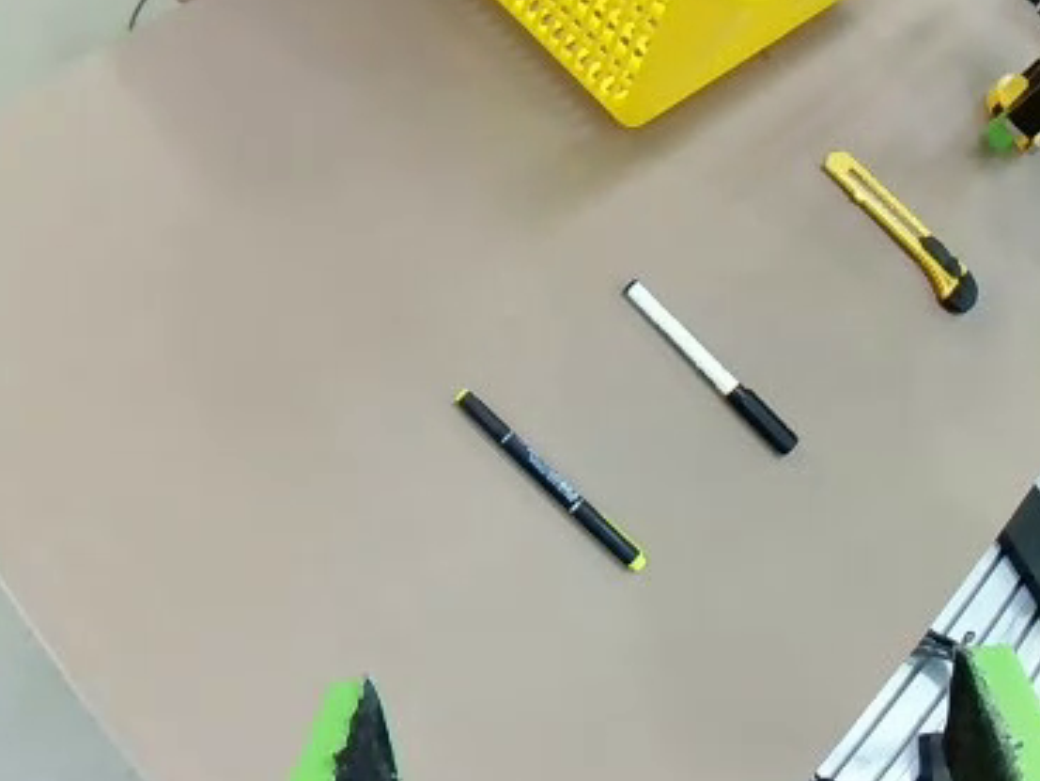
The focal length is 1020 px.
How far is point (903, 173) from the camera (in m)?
0.724
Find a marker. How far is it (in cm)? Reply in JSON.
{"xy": [739, 396], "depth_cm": 59.5}
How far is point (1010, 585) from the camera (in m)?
0.791
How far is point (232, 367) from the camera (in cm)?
51.2
